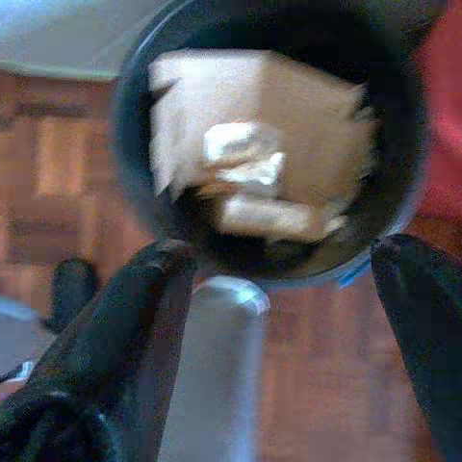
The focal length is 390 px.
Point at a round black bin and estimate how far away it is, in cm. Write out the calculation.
Pixel: (222, 21)
Edge pixels: (115, 143), (423, 143)
Apparent size = 423 − 115 = 308 px
True size ≈ 28.8 cm
Depth = focal length × true size ÷ apparent size = 390 × 28.8 ÷ 308 = 36.5 cm
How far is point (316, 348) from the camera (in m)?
0.642
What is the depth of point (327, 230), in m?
0.423
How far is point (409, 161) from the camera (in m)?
0.359
